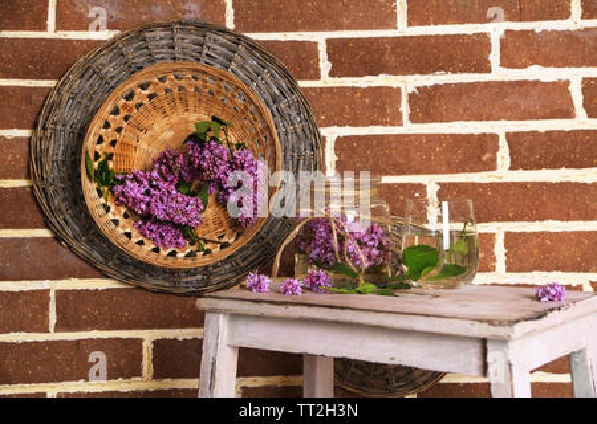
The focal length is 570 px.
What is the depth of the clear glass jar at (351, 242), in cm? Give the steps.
Edge pixels: (294, 241), (392, 241)
Actual size ≈ 13.4 cm
Apparent size = 392 - 294 = 98 px
Distance = focal length * actual size / apparent size = 570 * 13.4 / 98 = 77.9 cm
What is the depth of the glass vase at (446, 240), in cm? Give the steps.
Edge pixels: (441, 200), (441, 288)
Actual size ≈ 11.7 cm
Apparent size = 288 - 200 = 88 px
Distance = focal length * actual size / apparent size = 570 * 11.7 / 88 = 75.8 cm
